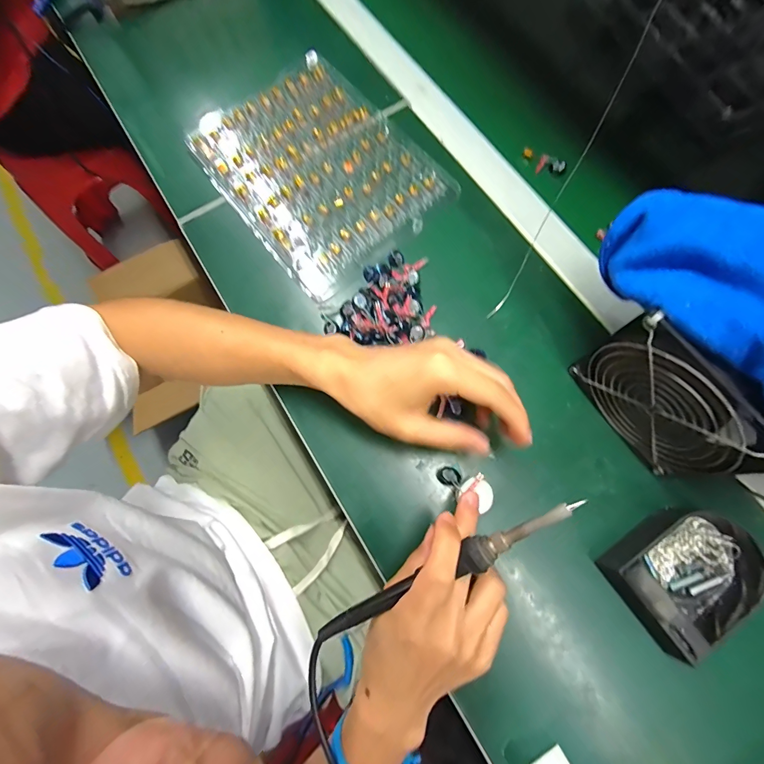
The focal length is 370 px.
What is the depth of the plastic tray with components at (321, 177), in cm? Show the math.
Opposite edges: (200, 118), (339, 285)
Real span ≈ 23.6 cm
Span in pixels = sqrt((339 - 200)^2 + (285 - 118)^2) = 217 px
Distance = focal length * real span / span in pixels = 370 * 23.6 / 217 = 40.2 cm
